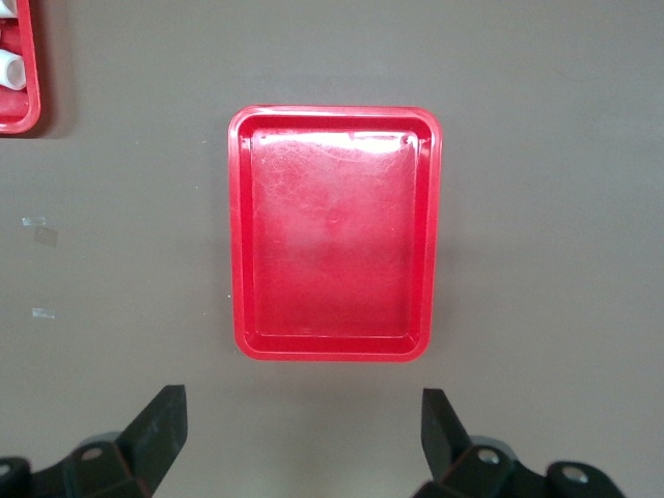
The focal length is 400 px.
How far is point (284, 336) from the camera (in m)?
0.568
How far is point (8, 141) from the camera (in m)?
0.524
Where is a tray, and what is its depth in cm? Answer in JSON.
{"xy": [335, 186], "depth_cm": 53.2}
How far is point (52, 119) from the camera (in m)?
0.519
